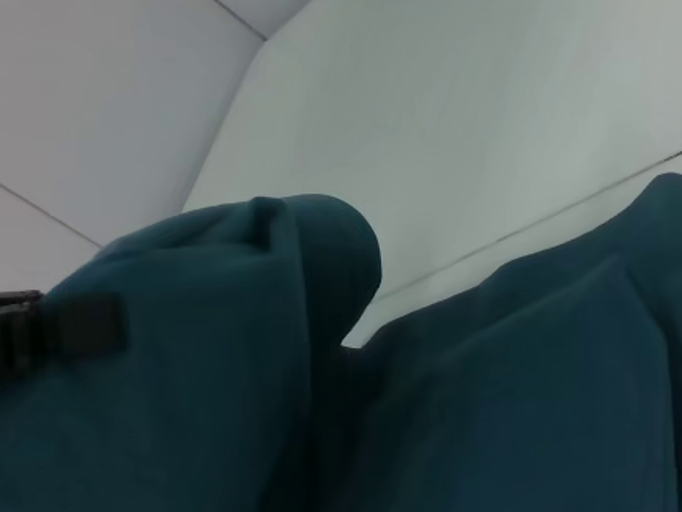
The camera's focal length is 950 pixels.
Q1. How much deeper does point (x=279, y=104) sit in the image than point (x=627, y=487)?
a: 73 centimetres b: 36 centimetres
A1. a

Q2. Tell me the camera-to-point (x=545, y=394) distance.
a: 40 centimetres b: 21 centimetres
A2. a

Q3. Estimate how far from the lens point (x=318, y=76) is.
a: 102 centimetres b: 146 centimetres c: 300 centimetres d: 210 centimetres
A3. a

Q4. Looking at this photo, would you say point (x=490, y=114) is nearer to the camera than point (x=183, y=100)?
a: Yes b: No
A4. a

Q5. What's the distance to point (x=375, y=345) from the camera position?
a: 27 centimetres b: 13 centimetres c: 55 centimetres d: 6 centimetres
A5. c

